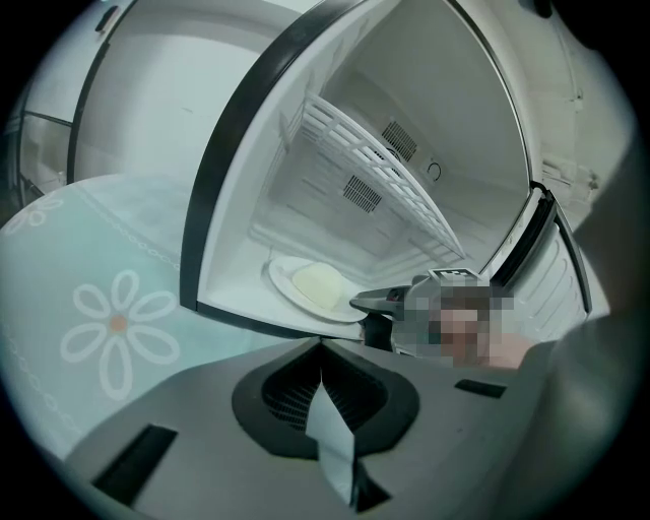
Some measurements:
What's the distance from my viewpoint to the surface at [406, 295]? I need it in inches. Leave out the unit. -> 6.8
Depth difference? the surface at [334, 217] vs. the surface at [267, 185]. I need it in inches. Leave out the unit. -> 3.0
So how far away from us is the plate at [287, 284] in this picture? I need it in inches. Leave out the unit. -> 8.8
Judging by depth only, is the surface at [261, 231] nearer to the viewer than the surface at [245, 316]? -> No
